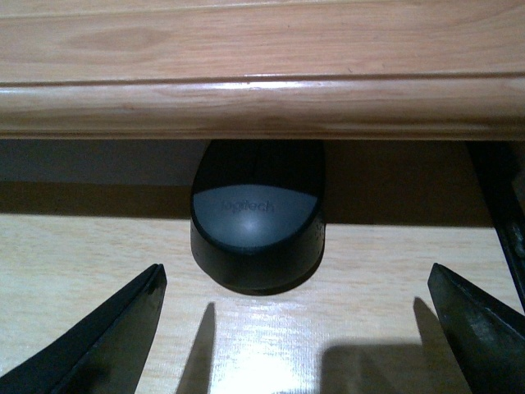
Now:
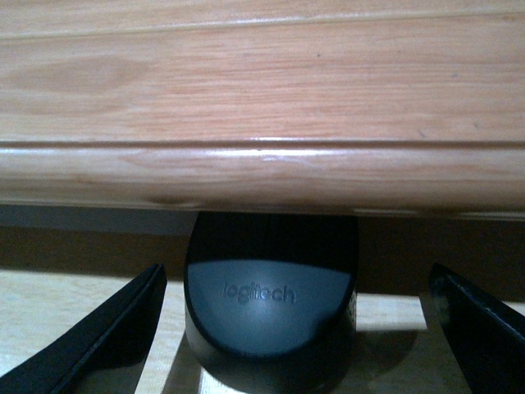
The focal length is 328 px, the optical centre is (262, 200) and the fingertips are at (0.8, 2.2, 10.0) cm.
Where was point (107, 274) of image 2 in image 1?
[124, 215]
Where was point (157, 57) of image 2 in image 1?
[176, 28]
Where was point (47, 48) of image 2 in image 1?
[94, 22]
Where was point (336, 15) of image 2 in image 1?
[302, 1]
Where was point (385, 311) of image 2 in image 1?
[348, 235]
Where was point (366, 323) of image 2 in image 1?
[332, 244]
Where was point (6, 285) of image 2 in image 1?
[39, 226]
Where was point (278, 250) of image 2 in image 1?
[264, 177]
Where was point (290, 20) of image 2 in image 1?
[270, 3]
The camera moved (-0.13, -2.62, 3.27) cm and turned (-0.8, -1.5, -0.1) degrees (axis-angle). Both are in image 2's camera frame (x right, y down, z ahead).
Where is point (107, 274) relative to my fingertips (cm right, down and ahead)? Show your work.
Match in image 1: (124, 215)
Lens distortion: small
Without the rotation = (124, 215) rotated by (0.8, 1.5, 0.1) degrees = (134, 210)
Disparity in y = 210 − 274 = -64 px
Pixels from centre = 210 − 200 = 10 px
Depth = (focal length × move down − pixels from centre × move ahead) / disparity = (328 × (-2.62) − 10 × 3.27) / (-64) = (-859.36 − 32.7) / (-64) = -892.06 / (-64) = 13.9 cm
Right of the camera = (x − centre x) × depth / focal length = (107 − 262) × 13.9 / 328 = -6.6 cm
Down from the camera = (y − centre y) × depth / focal length = (274 − 200) × 13.9 / 328 = 3.1 cm
Offset = (right, down, depth) − fingertips = (-6.6, 3.1, 13.9) − (0.8, 2.2, 10.0) = (-7.4, 0.9, 3.9) cm
Would the fingertips close on that exact spot? no
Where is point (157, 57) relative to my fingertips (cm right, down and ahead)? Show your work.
Match in image 1: (176, 28)
Lens distortion: small
Without the rotation = (176, 28) rotated by (0.8, 1.5, 0.1) degrees = (185, 23)
Disparity in y = 23 − 57 = -34 px
Pixels from centre = 23 − 200 = -177 px
Depth = (focal length × move down − pixels from centre × move ahead) / disparity = (328 × (-2.62) − (-177) × 3.27) / (-34) = (-859.36 − (-578.79)) / (-34) = -280.57 / (-34) = 8.3 cm
Right of the camera = (x − centre x) × depth / focal length = (157 − 262) × 8.3 / 328 = -2.7 cm
Down from the camera = (y − centre y) × depth / focal length = (57 − 200) × 8.3 / 328 = -3.6 cm
Offset = (right, down, depth) − fingertips = (-2.7, -3.6, 8.3) − (0.8, 2.2, 10.0) = (-3.5, -5.8, -1.7) cm
Would the fingertips close on that exact spot? no
